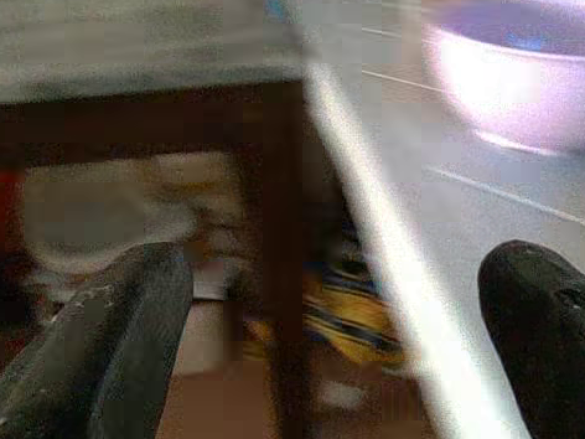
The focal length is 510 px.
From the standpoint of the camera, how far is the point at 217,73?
428mm

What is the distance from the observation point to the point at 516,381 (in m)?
0.084

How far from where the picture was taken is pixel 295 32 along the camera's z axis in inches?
19.37

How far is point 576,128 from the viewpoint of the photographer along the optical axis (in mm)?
229

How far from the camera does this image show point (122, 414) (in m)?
0.066

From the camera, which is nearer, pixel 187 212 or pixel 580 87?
pixel 580 87

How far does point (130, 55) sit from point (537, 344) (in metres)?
0.453

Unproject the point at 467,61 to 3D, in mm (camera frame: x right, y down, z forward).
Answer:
(84, -75, 242)

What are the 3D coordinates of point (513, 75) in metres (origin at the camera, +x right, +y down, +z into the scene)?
(0.099, -0.064, 0.225)

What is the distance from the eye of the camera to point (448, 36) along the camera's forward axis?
9.86 inches

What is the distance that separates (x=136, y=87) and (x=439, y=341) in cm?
34.4

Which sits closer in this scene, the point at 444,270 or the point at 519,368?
the point at 519,368

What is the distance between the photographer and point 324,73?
15.75 inches

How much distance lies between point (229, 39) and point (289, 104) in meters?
0.091

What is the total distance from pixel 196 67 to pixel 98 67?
8.4 centimetres

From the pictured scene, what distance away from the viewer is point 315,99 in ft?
1.373

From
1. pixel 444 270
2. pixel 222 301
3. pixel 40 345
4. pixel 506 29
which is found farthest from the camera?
pixel 222 301

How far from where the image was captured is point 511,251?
0.309 feet

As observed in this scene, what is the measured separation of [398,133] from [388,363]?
596 mm

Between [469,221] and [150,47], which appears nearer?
[469,221]

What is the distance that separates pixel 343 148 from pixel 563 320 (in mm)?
257

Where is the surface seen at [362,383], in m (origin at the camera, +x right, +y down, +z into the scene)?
(0.138, 0.323, 0.976)

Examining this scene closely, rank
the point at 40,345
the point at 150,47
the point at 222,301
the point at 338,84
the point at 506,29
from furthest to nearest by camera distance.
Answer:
the point at 222,301
the point at 150,47
the point at 338,84
the point at 506,29
the point at 40,345
